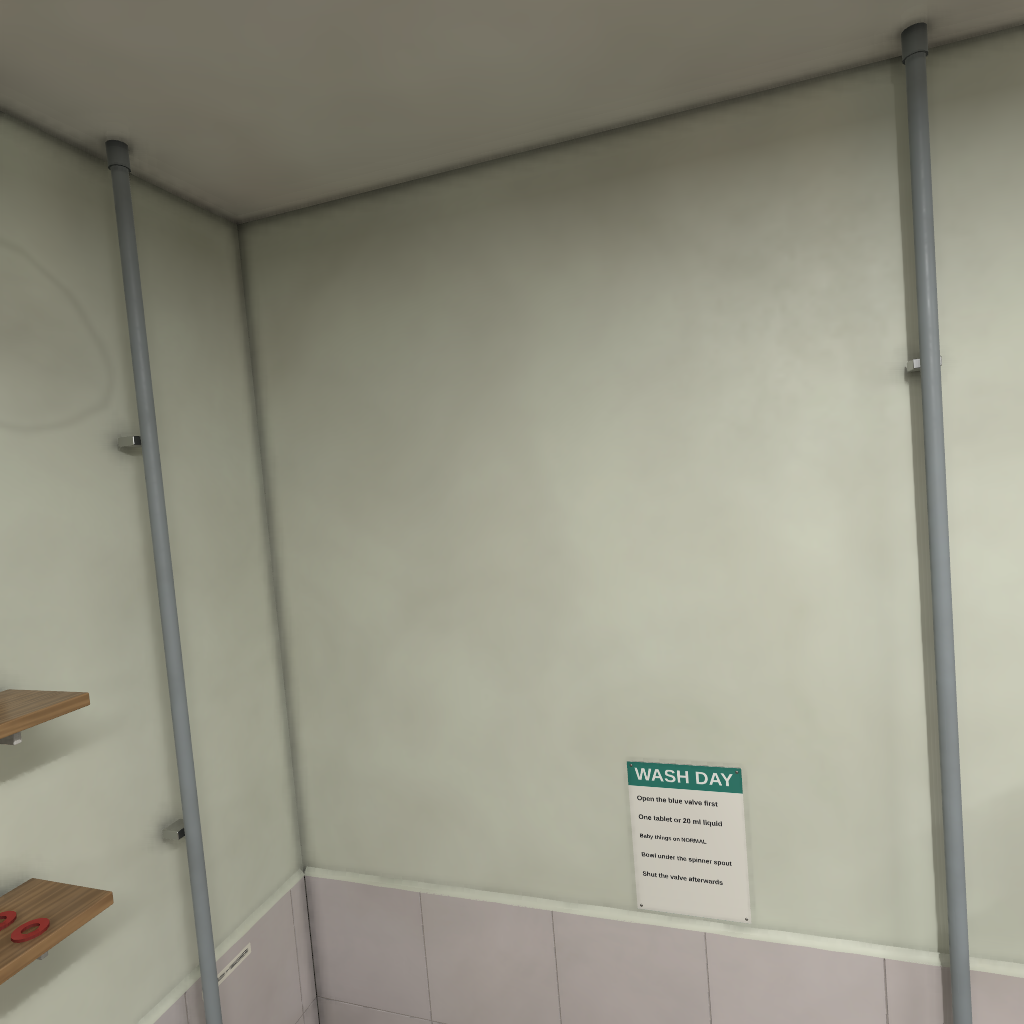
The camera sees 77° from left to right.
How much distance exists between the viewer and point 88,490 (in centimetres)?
107.0

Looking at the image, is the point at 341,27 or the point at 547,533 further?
the point at 547,533

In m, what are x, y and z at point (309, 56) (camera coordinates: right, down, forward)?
(-0.287, -0.645, 0.911)

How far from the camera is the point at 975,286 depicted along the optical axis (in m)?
1.014

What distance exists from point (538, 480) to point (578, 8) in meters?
0.735

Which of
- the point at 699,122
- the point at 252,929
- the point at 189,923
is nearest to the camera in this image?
the point at 699,122

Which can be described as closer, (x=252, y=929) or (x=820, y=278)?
(x=820, y=278)

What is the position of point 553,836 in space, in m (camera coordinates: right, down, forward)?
(0.085, 0.662, 1.311)

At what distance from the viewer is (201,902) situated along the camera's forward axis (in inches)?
45.16

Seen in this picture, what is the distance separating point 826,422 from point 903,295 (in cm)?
22.9

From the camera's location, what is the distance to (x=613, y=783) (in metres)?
1.263

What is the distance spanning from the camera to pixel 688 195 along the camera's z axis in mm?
1138

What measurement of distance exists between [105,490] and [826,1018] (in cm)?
157.9

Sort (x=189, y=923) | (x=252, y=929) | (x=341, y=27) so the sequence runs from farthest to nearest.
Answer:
(x=252, y=929)
(x=189, y=923)
(x=341, y=27)

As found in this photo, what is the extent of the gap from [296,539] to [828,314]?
115.7 cm

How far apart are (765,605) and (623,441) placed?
391 millimetres

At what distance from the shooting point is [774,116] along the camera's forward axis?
1086mm

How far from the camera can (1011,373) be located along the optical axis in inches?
39.68

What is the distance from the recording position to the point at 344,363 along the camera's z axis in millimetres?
1383

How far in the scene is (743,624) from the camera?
116.3 cm

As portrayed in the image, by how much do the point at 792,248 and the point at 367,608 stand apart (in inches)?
42.52

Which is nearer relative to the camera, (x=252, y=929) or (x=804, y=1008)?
(x=804, y=1008)

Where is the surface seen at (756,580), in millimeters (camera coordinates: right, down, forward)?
(438, 123, 1150)
